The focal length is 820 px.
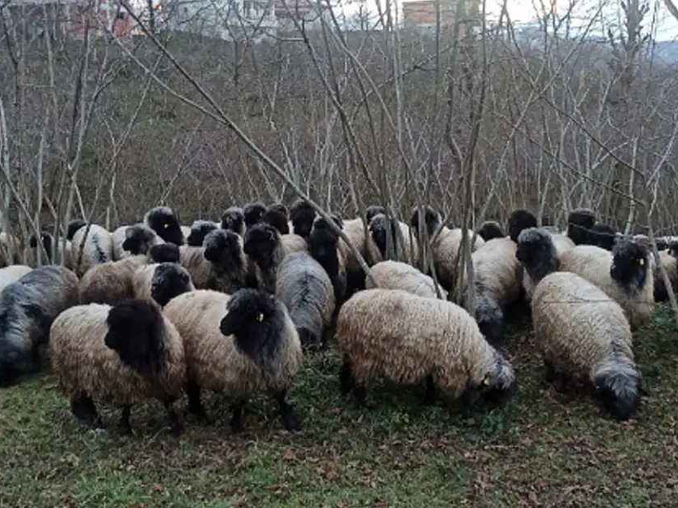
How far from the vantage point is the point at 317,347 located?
28.3ft

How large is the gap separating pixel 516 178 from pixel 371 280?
6.60 meters

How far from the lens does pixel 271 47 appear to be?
19070mm

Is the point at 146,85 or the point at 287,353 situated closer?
the point at 287,353

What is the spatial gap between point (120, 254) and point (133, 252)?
1.28 m

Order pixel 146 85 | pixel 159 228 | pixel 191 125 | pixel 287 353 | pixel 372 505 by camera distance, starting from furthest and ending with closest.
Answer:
pixel 191 125
pixel 159 228
pixel 146 85
pixel 287 353
pixel 372 505

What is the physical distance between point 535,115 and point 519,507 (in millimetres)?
11728

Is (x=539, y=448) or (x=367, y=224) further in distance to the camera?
(x=367, y=224)

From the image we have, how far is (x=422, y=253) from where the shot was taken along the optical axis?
9721 millimetres

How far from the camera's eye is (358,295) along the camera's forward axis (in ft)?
25.0

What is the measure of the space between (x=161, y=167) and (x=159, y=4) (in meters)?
13.4

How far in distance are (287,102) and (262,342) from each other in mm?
11830

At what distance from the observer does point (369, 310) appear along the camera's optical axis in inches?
287

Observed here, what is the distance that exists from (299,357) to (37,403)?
2808 mm

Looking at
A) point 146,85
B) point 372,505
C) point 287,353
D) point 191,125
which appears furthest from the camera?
point 191,125

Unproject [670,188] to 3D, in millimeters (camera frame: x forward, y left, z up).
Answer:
(17887, -7208, 1434)

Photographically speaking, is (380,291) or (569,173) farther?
(569,173)

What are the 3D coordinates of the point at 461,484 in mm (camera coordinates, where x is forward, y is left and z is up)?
(6196, -924, -1750)

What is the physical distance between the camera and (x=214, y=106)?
7085 millimetres

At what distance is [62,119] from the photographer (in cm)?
1293

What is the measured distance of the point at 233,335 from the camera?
22.4 feet

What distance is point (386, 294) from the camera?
7453 millimetres

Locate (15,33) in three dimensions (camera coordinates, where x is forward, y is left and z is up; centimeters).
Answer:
(1176, 469, 320)
